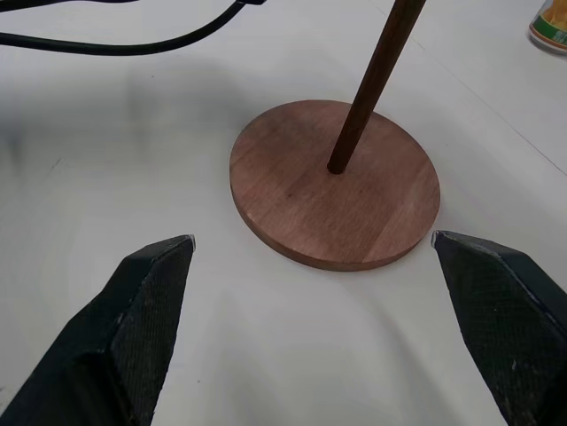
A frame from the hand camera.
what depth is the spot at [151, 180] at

9.1 inches

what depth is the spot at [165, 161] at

9.5 inches

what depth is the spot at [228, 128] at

10.4 inches

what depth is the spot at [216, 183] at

9.2 inches

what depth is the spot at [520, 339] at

2.6 inches

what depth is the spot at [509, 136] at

11.3 inches

